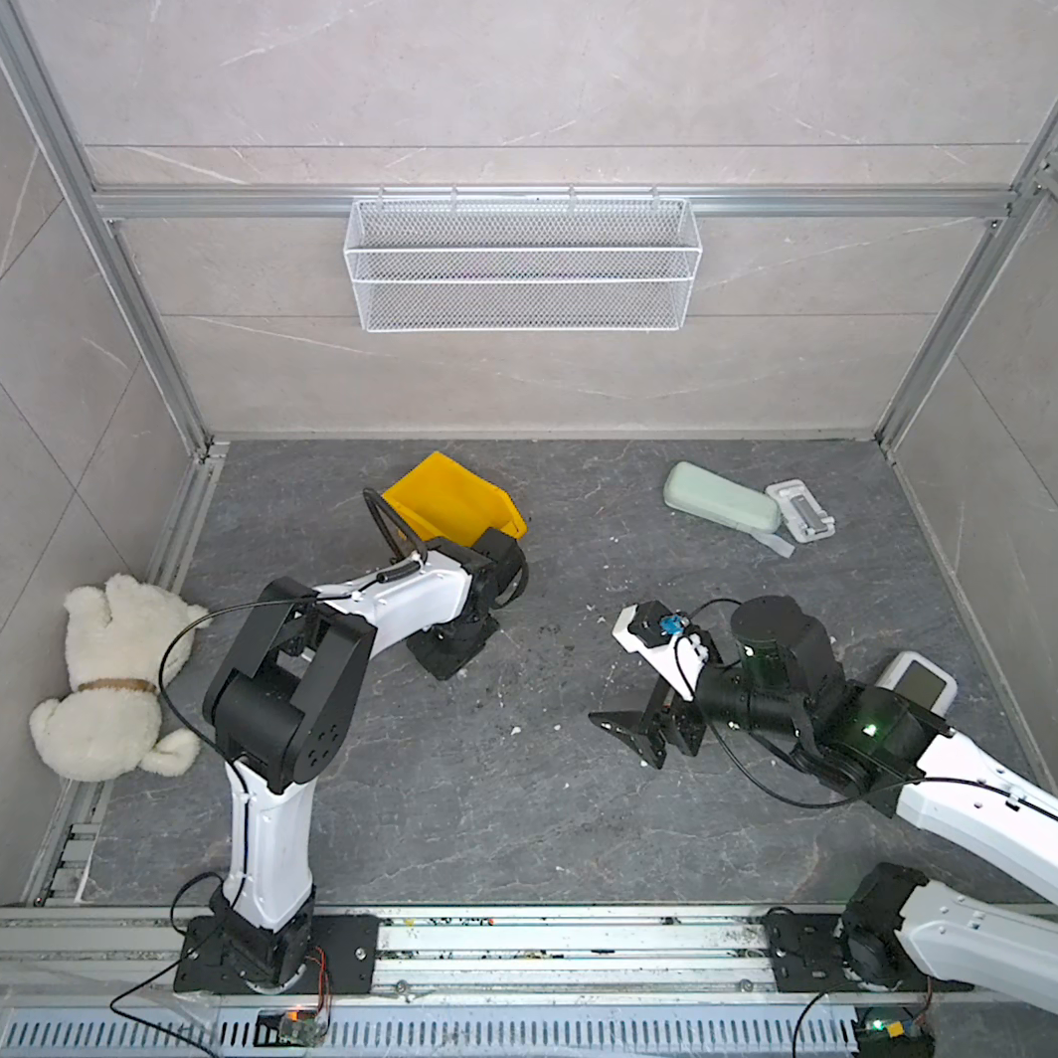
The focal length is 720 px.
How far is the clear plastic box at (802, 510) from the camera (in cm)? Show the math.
Real size: about 11.3 cm
Opposite edges: (782, 480), (823, 541)
Apparent size = sqrt((823 - 782)^2 + (541 - 480)^2) = 73 px
Distance = focal length * real size / apparent size = 720 * 11.3 / 73 = 111.5 cm
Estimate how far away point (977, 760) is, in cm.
51.5
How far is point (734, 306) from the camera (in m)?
1.071
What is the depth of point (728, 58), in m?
0.823
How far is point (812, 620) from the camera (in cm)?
56.5
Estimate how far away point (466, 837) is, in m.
0.828
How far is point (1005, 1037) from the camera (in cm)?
70.8
